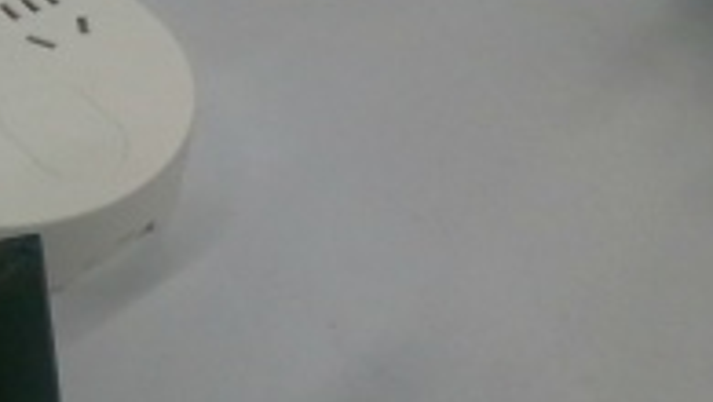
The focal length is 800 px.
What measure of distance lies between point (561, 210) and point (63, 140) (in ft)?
0.545

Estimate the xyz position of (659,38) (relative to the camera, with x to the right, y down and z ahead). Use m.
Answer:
(0.141, -0.075, 0.369)

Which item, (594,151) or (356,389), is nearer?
(356,389)

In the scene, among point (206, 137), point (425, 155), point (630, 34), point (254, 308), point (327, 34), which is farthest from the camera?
point (630, 34)

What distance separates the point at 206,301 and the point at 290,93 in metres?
0.090

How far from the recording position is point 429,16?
0.327 meters

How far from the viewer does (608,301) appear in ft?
0.844

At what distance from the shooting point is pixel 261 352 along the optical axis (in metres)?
0.210

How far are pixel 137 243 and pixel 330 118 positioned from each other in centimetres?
8.4

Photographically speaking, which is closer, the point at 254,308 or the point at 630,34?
the point at 254,308

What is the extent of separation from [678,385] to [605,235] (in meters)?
0.057

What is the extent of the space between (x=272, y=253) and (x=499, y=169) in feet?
0.308

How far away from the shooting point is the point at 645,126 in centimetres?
32.3

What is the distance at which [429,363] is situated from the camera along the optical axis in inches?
8.75

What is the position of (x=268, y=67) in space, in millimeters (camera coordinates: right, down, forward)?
(-31, -47, 281)

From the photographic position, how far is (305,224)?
9.49 inches

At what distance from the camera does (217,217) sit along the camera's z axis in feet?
0.766

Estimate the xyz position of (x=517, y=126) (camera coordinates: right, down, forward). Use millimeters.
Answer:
(61, -28, 300)

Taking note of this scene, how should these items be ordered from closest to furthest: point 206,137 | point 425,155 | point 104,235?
point 104,235
point 206,137
point 425,155

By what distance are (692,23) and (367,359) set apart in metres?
0.267

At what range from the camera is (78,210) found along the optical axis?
0.605 feet

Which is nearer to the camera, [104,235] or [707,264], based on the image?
[104,235]

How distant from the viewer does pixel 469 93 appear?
0.303 metres
